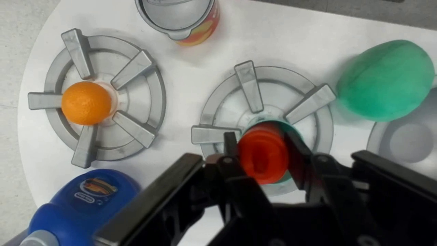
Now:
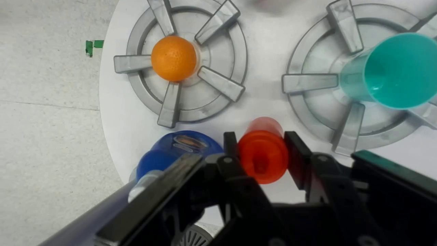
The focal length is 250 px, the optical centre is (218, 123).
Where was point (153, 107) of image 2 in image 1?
[70, 144]
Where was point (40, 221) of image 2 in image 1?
out of view
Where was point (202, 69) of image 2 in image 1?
[117, 113]
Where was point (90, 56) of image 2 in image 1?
hidden
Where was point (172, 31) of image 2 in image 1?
[88, 74]
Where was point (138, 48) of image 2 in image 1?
[56, 84]
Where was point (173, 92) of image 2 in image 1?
[87, 134]
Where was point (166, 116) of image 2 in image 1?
[80, 156]
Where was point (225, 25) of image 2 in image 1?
[141, 74]
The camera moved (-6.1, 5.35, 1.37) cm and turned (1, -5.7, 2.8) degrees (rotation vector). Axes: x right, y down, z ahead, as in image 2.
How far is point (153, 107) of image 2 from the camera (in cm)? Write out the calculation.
Same point in image 1: (70, 144)
Lens distortion: small
Corrected for the turn = (70, 144) rotated by (-1, 5.7, -2.8) degrees = (103, 153)
Parallax in x = 103 - 153 = -50 px
Pixels from centre = 103 - 218 = -115 px
Depth = (focal length * move right - pixels from centre * move ahead) / parallax = (250 * (-6.1) - (-115) * 1.37) / (-50) = (-1525 - (-157.55)) / (-50) = -1367.45 / (-50) = 27.3 cm
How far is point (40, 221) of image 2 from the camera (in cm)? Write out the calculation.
Same point in image 1: out of view, so can't triangulate
Depth ~ 91.2 cm
